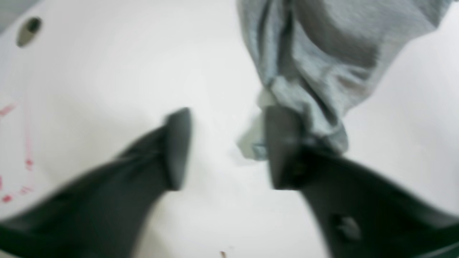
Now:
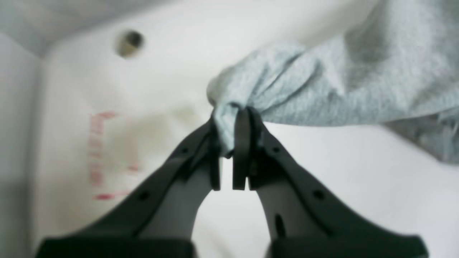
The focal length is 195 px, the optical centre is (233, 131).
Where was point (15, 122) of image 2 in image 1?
out of view
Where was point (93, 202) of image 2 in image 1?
out of view
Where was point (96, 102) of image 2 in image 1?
out of view
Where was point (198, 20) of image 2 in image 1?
out of view
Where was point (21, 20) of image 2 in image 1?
out of view
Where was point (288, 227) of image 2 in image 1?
on the gripper
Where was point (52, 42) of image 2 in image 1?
out of view
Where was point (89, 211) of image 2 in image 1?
out of view
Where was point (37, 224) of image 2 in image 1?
out of view
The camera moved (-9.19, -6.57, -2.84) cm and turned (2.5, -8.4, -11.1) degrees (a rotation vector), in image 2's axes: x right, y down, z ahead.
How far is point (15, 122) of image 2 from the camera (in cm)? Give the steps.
Match in image 1: out of view, so can't triangulate
Depth: about 41.1 cm
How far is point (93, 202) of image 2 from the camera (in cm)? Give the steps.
Match in image 1: out of view, so can't triangulate
Depth: about 35.3 cm
